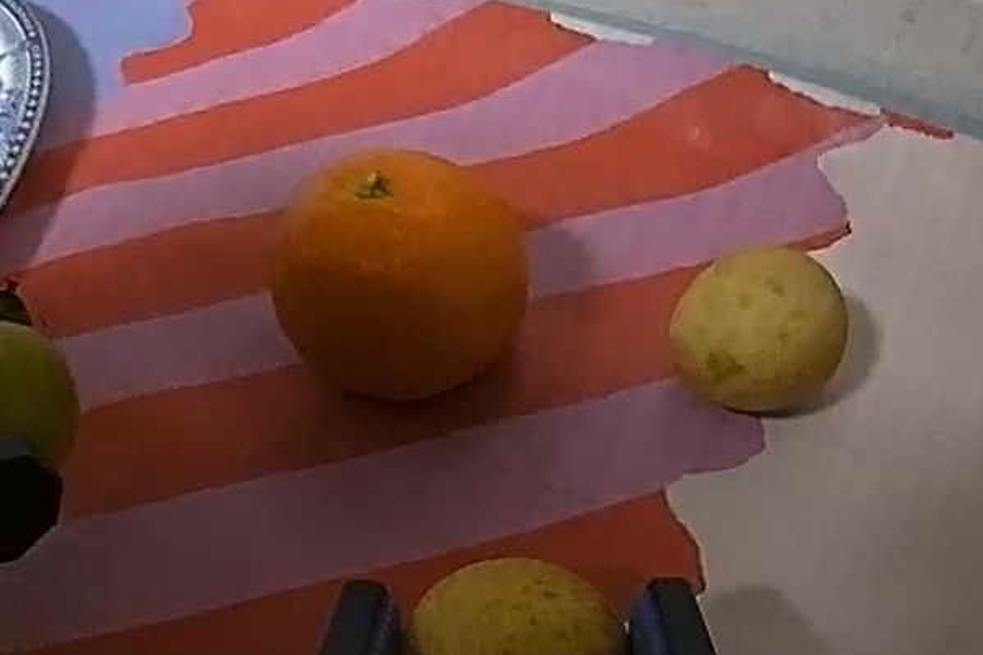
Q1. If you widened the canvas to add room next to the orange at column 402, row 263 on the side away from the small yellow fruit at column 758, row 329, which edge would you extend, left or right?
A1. Left.

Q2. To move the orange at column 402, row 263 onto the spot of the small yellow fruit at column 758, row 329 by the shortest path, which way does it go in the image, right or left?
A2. Right.

